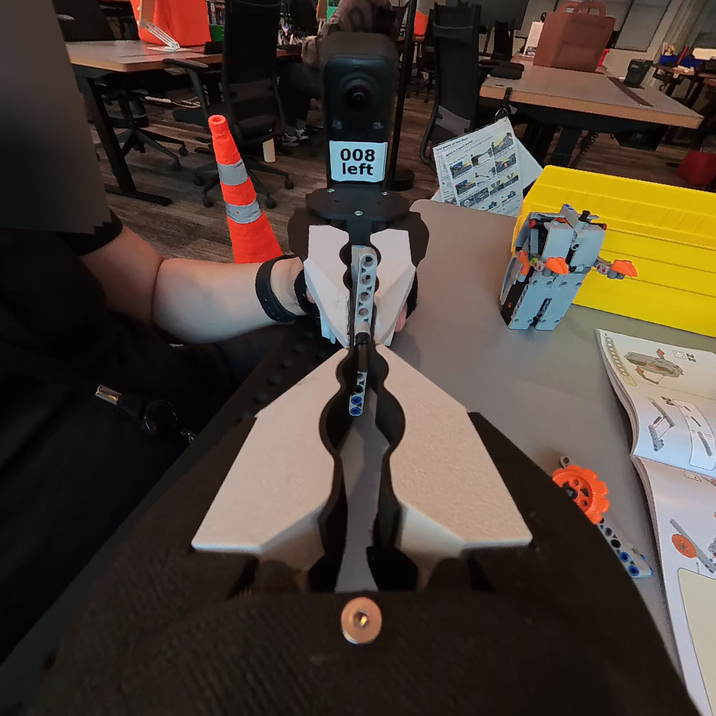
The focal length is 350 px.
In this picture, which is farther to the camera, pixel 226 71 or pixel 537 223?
pixel 226 71

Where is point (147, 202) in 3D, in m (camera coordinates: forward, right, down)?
(2.303, -1.318, -0.968)

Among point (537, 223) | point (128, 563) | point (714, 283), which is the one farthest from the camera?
point (714, 283)

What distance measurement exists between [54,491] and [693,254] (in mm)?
579

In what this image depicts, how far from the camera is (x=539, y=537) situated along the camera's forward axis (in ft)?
0.204

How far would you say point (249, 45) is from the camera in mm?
1931

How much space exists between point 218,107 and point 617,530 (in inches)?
105.81

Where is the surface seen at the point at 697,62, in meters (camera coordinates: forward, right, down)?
(4.485, 4.280, -3.695)

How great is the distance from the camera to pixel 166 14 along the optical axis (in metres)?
2.343

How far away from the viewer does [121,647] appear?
4.9cm

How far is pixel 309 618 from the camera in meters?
0.048

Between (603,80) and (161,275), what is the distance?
2.478 metres

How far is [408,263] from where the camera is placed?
0.204m

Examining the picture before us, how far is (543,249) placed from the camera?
1.097 feet

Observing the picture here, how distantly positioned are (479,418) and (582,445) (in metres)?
0.255

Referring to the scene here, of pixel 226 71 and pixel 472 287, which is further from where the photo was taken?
pixel 226 71

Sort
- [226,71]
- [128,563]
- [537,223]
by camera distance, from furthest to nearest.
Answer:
[226,71]
[537,223]
[128,563]

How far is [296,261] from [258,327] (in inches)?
3.56

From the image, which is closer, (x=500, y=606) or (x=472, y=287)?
(x=500, y=606)

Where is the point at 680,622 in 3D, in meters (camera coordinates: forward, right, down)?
(0.192, 0.192, 0.158)

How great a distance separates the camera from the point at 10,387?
202mm

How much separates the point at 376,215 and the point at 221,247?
1930 mm

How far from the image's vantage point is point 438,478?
0.075 metres
